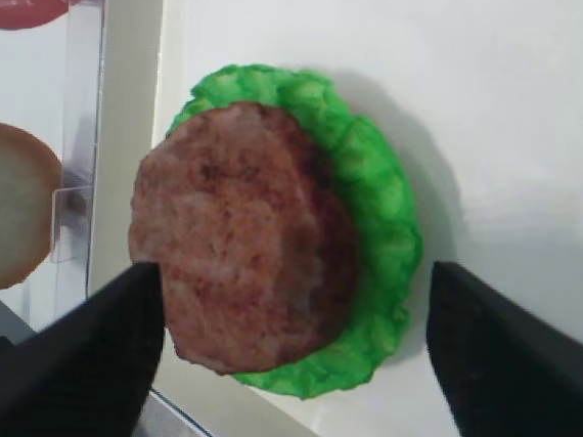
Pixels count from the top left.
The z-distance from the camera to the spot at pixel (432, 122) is 0.158 meters.
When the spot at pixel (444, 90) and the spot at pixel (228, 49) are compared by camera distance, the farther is the spot at pixel (228, 49).
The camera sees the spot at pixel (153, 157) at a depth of 0.173 meters.
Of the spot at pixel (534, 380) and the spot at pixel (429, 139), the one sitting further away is the spot at pixel (429, 139).
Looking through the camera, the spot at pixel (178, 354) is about 0.179 meters away.
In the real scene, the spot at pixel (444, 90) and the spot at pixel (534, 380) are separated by 0.102 meters, point to point.
